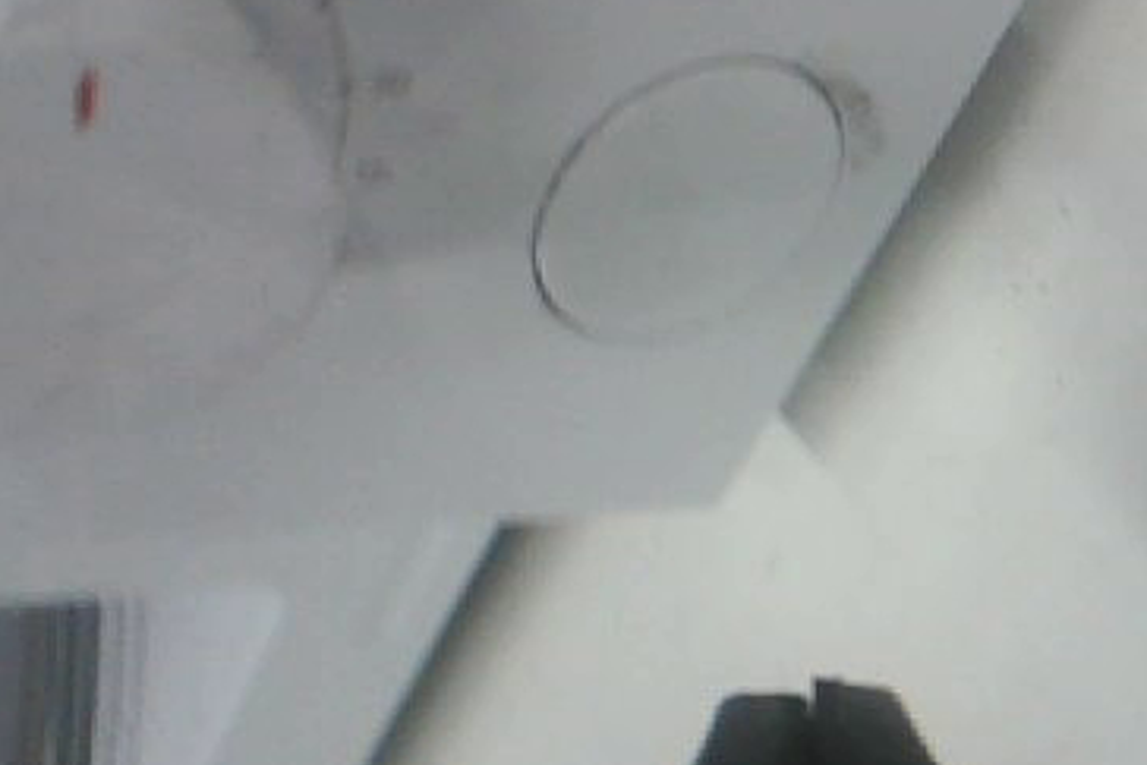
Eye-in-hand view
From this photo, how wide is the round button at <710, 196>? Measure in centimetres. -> 3.5
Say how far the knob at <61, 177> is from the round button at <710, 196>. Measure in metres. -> 0.066
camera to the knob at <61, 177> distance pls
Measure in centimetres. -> 10.2
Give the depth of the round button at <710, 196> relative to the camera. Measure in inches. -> 6.1
